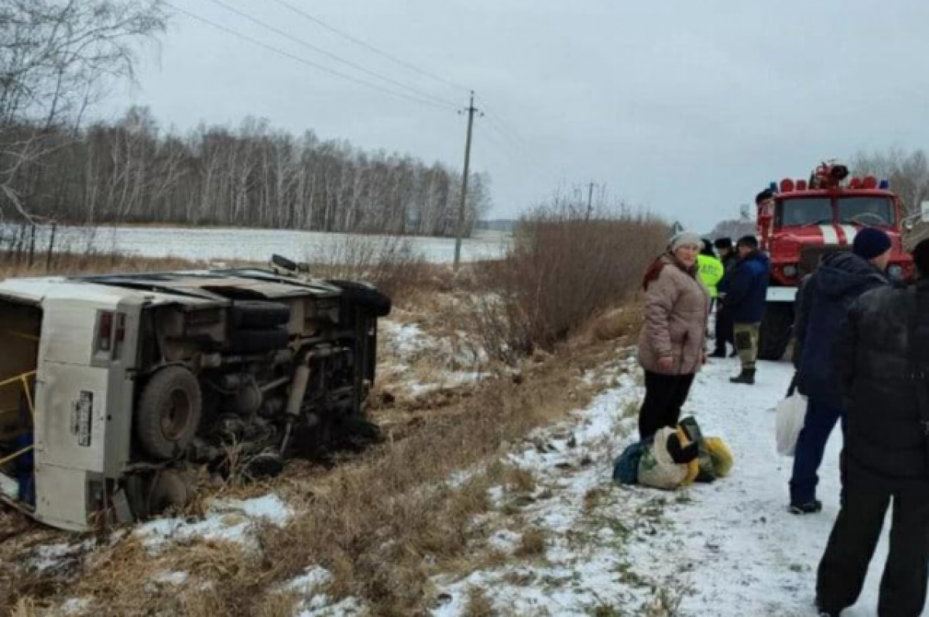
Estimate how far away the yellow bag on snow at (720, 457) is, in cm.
555.1
